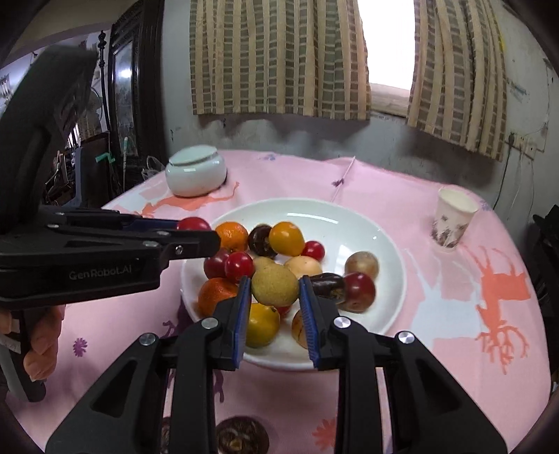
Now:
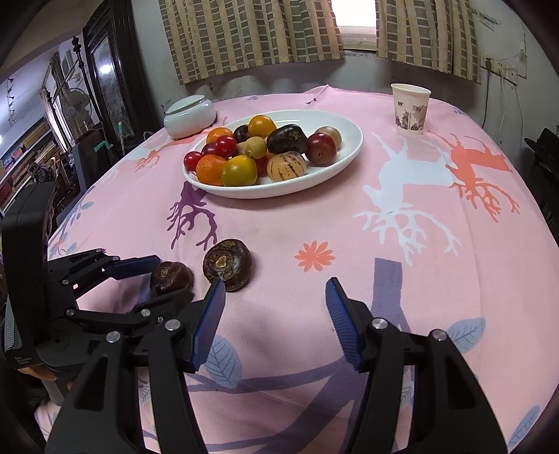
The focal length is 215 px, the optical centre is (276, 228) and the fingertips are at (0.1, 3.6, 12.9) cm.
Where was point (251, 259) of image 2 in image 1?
[268, 440]
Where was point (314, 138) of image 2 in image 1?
[353, 281]
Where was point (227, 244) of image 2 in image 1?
[242, 427]
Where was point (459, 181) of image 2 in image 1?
[485, 328]
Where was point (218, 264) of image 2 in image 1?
[233, 446]
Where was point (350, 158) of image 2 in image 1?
[392, 314]
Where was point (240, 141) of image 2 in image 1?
[258, 254]
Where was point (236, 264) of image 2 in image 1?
[253, 448]
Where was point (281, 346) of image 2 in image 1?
out of view
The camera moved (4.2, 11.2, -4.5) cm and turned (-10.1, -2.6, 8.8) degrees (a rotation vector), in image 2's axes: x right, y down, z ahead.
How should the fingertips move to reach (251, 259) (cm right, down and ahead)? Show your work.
Same point in image 1: (268, 440)
Lens distortion: too large to triangulate
Estimated depth ≈ 17.1 cm
Right of the camera = (x - centre x) · depth / focal length = (251 - 276) · 17.1 / 215 = -2.0 cm
Down from the camera = (y - centre y) · depth / focal length = (259 - 228) · 17.1 / 215 = 2.5 cm
Offset = (right, down, depth) - fingertips = (-2.0, 2.5, 17.1) - (0.1, 3.6, 12.9) = (-2.1, -1.1, 4.2) cm
Would the fingertips close on that exact spot? no
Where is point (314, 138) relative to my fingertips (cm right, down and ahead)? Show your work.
Same point in image 1: (353, 281)
Lens distortion: too large to triangulate
Estimated depth ≈ 23.6 cm
Right of the camera ≈ 4.4 cm
Down from the camera ≈ -10.6 cm
Offset = (right, down, depth) - fingertips = (4.4, -10.6, 23.6) - (0.1, 3.6, 12.9) = (4.3, -14.2, 10.7) cm
Would the fingertips close on that exact spot? no
